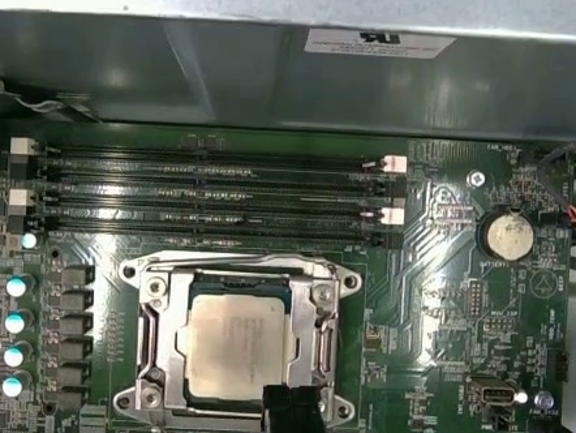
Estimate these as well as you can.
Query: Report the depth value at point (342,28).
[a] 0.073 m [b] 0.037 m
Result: a
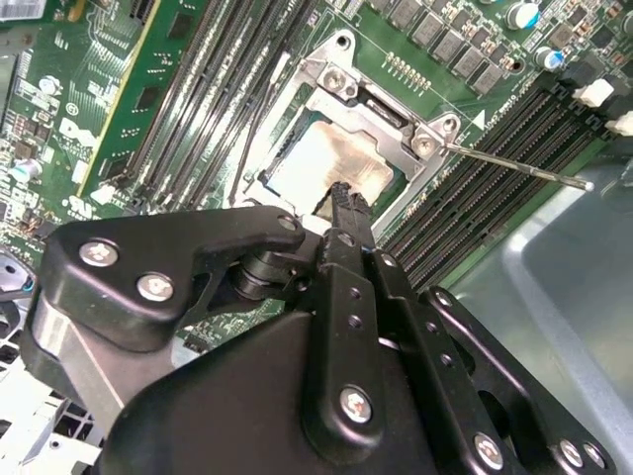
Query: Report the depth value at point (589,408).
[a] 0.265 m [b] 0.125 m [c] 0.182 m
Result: b
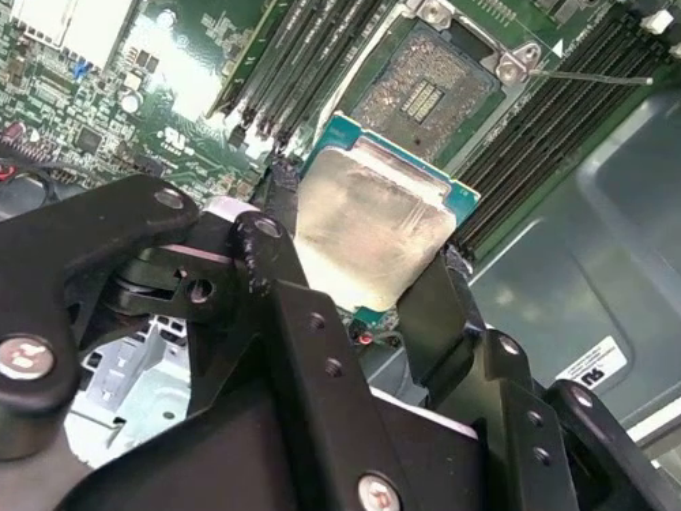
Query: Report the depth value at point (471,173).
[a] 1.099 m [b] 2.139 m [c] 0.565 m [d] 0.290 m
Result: d
